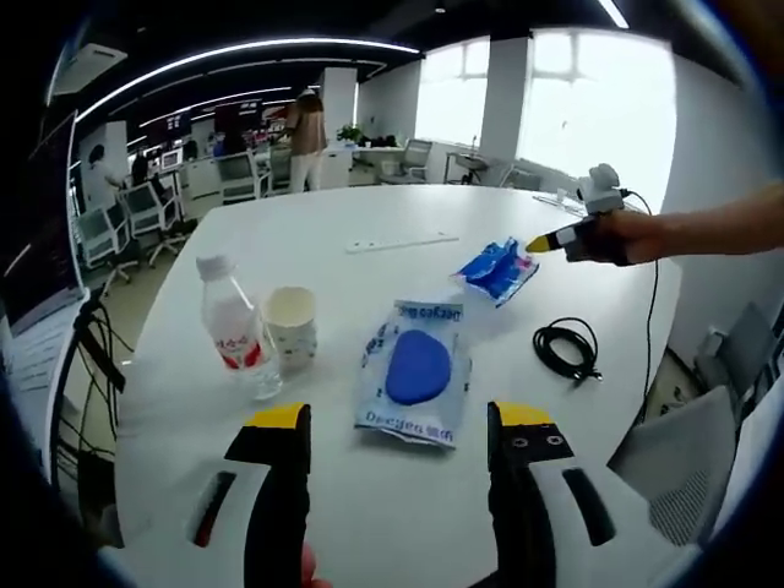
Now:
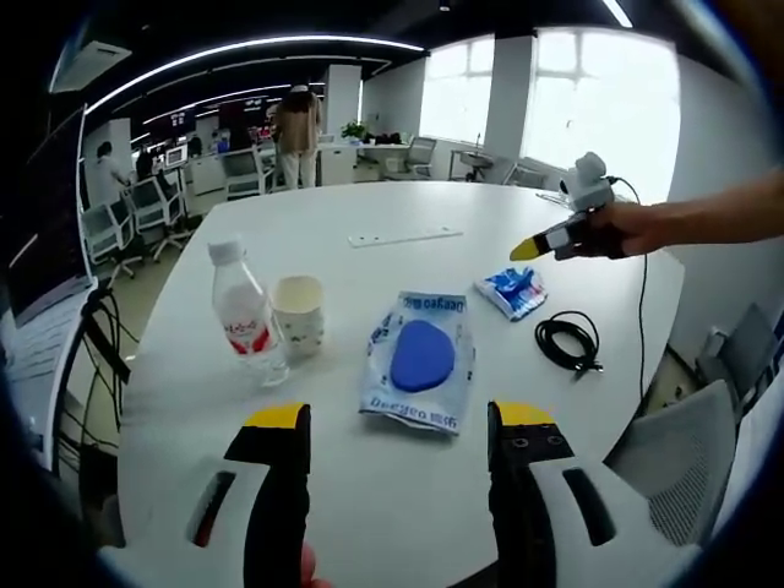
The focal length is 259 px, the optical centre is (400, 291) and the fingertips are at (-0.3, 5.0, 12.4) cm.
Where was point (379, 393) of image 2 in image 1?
[374, 407]
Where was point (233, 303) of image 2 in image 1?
[223, 318]
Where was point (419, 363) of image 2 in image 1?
[415, 375]
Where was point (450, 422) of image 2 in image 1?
[446, 435]
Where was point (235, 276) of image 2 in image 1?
[225, 291]
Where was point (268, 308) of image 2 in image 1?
[259, 322]
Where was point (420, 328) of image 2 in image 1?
[416, 339]
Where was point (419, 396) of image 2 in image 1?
[415, 410]
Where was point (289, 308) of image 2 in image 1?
[281, 321]
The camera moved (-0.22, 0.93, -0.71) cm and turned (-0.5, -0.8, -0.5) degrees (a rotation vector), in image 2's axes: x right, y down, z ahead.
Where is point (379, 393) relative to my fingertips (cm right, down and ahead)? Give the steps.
In image 1: (374, 407)
Lens distortion: too large to triangulate
Estimated depth ≈ 25.0 cm
Right of the camera ≈ -2.2 cm
Down from the camera ≈ 10.4 cm
Offset = (right, down, depth) − fingertips = (-2.2, 10.4, 25.0) − (-0.3, 5.0, 12.4) = (-1.9, 5.4, 12.6) cm
If I closed now, would that point be between the fingertips? no
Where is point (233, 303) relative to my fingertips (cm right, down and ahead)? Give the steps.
In image 1: (223, 318)
Lens distortion: too large to triangulate
Estimated depth ≈ 18.5 cm
Right of the camera ≈ -14.0 cm
Down from the camera ≈ 0.9 cm
Offset = (right, down, depth) − fingertips = (-14.0, 0.9, 18.5) − (-0.3, 5.0, 12.4) = (-13.7, -4.1, 6.1) cm
If I closed now, would that point be between the fingertips? no
